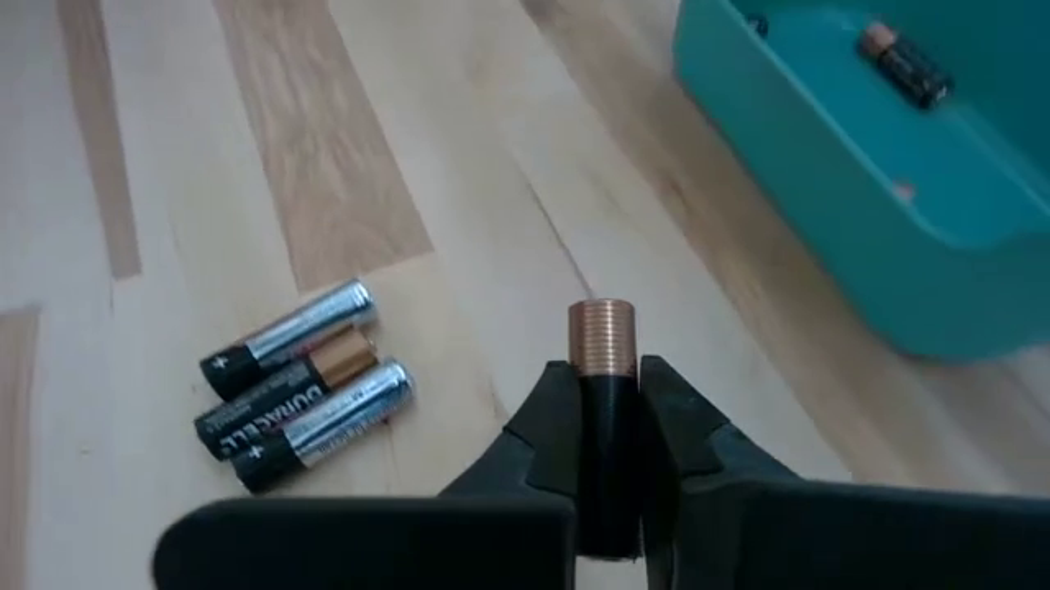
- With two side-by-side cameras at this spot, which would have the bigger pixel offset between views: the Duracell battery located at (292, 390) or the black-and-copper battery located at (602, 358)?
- the black-and-copper battery
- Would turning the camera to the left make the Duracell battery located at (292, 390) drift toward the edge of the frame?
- no
